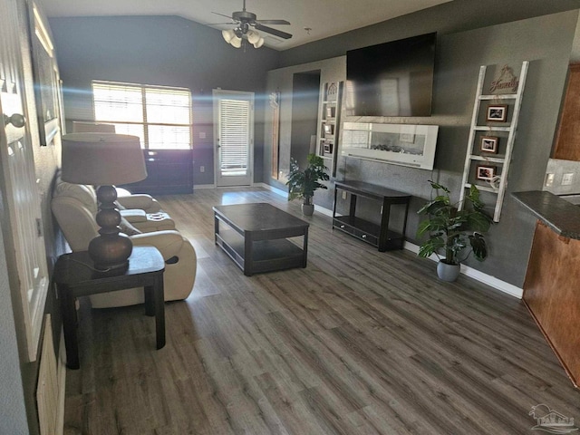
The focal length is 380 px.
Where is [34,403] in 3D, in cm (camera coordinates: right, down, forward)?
(-82, 60, 122)

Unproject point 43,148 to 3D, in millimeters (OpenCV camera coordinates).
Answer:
(-1619, -456, 2488)

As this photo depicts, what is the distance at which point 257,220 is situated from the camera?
396 cm

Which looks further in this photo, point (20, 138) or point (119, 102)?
point (119, 102)

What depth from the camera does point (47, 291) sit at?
6.03 feet

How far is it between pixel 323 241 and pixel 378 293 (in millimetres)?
1502

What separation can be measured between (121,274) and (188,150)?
18.2 feet

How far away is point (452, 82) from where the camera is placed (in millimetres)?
3965

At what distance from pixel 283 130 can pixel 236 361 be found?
5.65 metres

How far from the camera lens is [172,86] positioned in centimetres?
733

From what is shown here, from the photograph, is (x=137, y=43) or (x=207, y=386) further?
(x=137, y=43)

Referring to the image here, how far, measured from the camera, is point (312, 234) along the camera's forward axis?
517cm

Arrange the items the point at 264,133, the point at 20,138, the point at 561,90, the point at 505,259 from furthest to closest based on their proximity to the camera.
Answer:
the point at 264,133 → the point at 505,259 → the point at 561,90 → the point at 20,138

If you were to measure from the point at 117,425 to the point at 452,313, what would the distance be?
257cm

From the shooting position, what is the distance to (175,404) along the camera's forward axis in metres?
2.02

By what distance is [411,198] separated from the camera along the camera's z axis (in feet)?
15.0

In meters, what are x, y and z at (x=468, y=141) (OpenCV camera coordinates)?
(1.78, -0.75, 3.76)

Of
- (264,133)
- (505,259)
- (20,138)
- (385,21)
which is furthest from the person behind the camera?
(264,133)

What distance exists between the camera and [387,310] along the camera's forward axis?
124 inches

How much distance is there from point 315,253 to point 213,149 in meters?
4.48

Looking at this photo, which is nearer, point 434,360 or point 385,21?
point 434,360

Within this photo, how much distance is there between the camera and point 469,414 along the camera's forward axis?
2.05m

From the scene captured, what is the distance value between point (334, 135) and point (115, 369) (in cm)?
447
